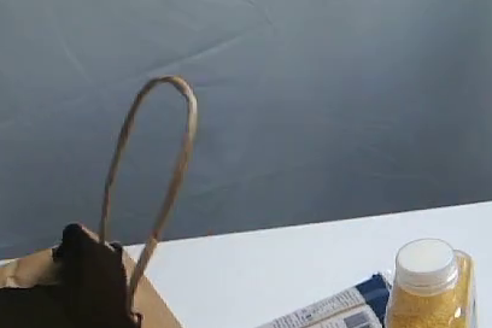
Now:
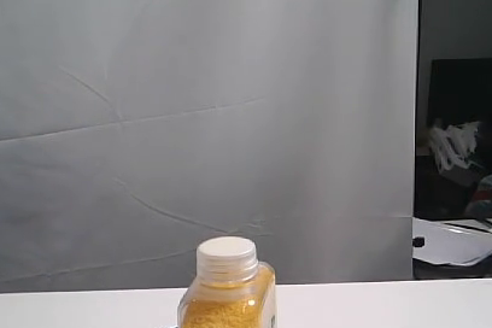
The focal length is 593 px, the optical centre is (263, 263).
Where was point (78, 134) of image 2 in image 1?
[232, 49]
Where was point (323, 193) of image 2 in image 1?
out of view
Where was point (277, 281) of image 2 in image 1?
[451, 167]
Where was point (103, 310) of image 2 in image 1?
[291, 252]
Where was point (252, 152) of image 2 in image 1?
[416, 37]
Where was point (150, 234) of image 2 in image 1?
[313, 136]
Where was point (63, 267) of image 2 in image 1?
[236, 176]
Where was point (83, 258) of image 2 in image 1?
[253, 166]
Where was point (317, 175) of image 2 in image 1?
out of view
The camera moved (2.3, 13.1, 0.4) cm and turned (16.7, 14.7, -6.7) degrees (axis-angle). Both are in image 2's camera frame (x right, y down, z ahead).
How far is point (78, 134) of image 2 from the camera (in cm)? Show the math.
Same point in image 1: (232, 49)
Lens distortion: small
With the camera's turn undone = (232, 49) rotated by (-16.7, -14.7, 6.7) degrees = (95, 215)
Disparity in y = 215 − 134 = 81 px
Pixels from centre = 215 − 263 = -48 px
Depth = (focal length × move down − pixels from centre × move ahead) / disparity = (593 × 13.1 − (-48) × 0.4) / 81 = (7768.3 − (-19.2)) / 81 = 7787.5 / 81 = 96.1 cm
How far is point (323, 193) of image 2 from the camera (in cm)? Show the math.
Same point in image 1: out of view, so can't triangulate
Depth by eye ≈ 95.1 cm
